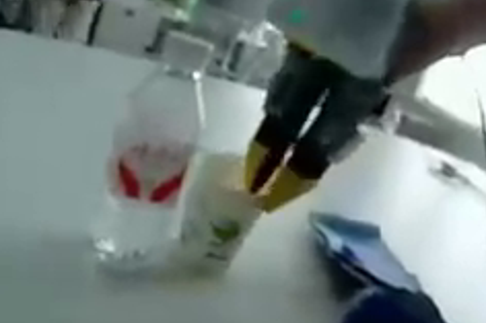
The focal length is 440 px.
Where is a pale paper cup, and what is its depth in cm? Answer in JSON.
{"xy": [219, 212], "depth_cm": 34.0}
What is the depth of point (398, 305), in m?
0.332
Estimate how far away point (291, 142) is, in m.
0.323
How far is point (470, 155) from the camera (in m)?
2.453
